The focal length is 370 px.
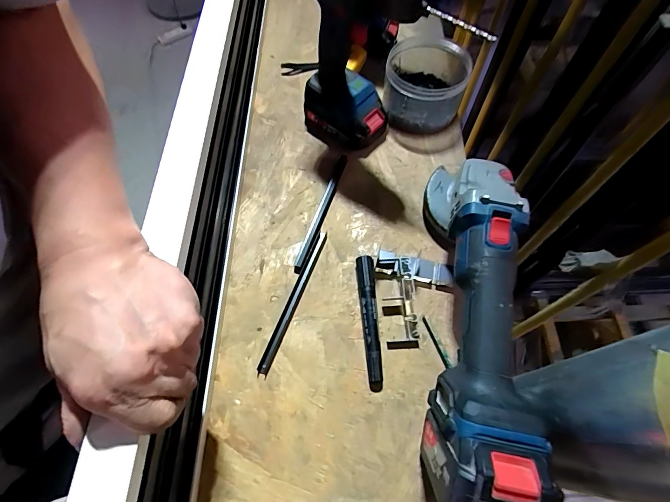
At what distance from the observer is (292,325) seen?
41.8 centimetres

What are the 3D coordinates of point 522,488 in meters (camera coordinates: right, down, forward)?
(0.124, 0.157, 0.246)

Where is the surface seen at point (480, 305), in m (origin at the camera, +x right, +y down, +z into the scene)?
(0.132, 0.049, 0.337)

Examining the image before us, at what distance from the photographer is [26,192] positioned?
0.836 ft

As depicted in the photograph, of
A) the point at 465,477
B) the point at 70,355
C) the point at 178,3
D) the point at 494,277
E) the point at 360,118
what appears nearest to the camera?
the point at 70,355

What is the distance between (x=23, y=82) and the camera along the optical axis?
10.22 inches

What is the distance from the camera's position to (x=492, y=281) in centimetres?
34.0

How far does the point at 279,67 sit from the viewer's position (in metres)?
0.615

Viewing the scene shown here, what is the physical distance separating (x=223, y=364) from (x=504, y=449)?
276mm

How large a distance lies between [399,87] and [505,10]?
65.2 cm

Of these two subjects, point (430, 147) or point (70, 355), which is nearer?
point (70, 355)

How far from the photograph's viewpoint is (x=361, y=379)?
39.2 centimetres

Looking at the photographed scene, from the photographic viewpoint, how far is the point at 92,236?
24.7 cm

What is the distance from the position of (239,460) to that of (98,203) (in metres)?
0.264

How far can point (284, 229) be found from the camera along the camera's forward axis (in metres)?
0.476

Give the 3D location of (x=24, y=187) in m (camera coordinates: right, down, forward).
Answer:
(-0.212, -0.043, 0.254)

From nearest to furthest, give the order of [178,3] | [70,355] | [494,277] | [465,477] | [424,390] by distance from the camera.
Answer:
[70,355] → [465,477] → [494,277] → [424,390] → [178,3]

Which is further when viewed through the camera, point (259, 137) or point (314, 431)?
point (259, 137)

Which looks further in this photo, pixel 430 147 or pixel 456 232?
pixel 430 147

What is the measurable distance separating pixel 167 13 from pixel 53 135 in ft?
8.408

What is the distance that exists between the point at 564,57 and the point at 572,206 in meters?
1.008

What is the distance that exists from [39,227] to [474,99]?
1.197 m

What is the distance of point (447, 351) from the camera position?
39.8cm
